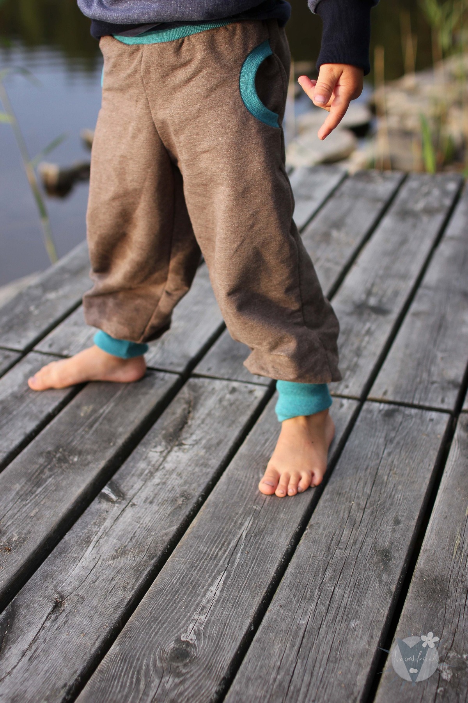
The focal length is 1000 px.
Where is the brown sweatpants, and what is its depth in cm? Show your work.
Location: (202, 200)
Endpoints: (157, 45), (252, 372)
Size in pixels = sqrt((252 - 157)**2 + (372 - 45)**2) = 341 px
True size ~ 40.0 cm
Distance from the camera = focal length * true size / size in pixels = 1000 * 40.0 / 341 = 117.3 cm
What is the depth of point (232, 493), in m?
1.22
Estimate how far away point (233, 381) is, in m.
1.41
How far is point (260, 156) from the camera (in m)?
1.13
